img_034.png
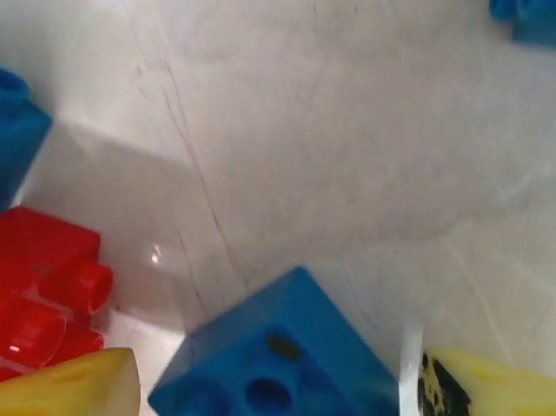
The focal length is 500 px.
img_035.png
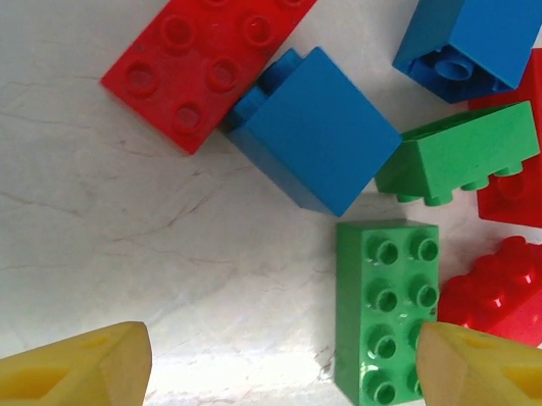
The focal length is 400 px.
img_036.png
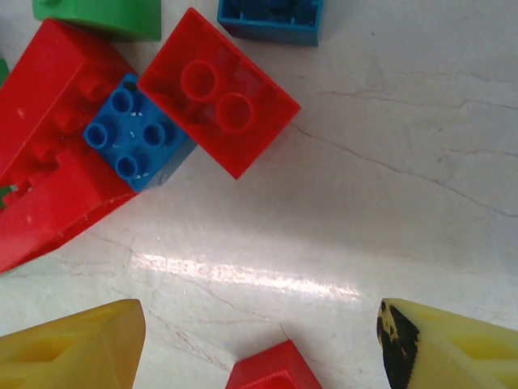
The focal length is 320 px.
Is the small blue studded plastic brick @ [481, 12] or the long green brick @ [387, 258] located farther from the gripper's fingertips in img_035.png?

small blue studded plastic brick

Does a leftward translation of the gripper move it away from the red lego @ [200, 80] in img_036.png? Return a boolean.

False

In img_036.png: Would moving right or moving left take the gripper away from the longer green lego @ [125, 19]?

right

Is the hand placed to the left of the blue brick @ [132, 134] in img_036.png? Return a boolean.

False

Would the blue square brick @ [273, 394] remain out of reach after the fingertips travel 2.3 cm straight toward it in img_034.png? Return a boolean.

False

